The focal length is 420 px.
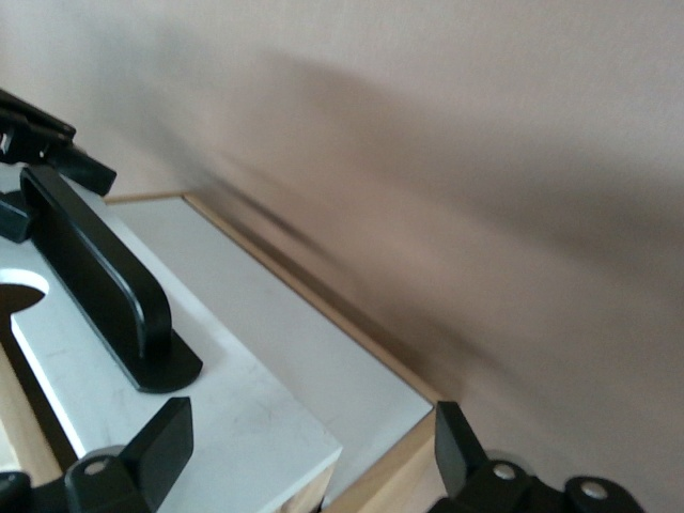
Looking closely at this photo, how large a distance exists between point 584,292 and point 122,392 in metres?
0.22

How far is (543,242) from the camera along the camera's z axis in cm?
21.2

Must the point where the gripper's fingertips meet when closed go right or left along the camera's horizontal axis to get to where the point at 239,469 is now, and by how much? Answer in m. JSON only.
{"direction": "left", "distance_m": 0.027}

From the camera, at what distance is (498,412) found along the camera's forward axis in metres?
0.25

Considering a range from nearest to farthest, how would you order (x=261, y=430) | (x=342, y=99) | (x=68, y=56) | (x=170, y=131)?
1. (x=261, y=430)
2. (x=342, y=99)
3. (x=170, y=131)
4. (x=68, y=56)

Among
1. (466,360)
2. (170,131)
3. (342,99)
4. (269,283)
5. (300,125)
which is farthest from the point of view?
(170,131)

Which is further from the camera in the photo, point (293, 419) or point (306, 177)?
point (306, 177)

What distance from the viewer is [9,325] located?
0.711 ft

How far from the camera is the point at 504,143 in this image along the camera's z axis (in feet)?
0.71

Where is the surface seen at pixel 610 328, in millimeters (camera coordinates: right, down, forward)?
(129, 34, 199)

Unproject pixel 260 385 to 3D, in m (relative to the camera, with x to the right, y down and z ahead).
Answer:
(-0.037, 0.056, 0.181)

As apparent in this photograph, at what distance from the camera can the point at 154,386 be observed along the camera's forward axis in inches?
6.60

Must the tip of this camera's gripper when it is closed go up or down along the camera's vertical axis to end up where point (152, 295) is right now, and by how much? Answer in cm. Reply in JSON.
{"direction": "up", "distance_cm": 4.4}

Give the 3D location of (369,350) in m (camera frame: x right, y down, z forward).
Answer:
(0.017, 0.064, 0.289)

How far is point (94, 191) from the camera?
11.15 inches

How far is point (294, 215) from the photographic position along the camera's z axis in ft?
1.09

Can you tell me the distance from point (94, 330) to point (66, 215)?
0.06 metres

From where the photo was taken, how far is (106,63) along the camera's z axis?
500 millimetres

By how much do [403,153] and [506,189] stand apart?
0.07 metres

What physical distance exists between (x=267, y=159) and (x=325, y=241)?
0.09m

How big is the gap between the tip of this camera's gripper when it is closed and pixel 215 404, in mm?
43

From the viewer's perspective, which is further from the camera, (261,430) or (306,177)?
(306,177)

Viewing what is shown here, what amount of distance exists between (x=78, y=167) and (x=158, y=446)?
0.23 meters

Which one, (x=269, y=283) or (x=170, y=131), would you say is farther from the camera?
(x=170, y=131)

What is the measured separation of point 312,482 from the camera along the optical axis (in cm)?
16.1

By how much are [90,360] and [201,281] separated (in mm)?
140

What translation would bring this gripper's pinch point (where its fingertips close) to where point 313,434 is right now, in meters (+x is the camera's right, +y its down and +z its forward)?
(-0.002, 0.012, 0.004)
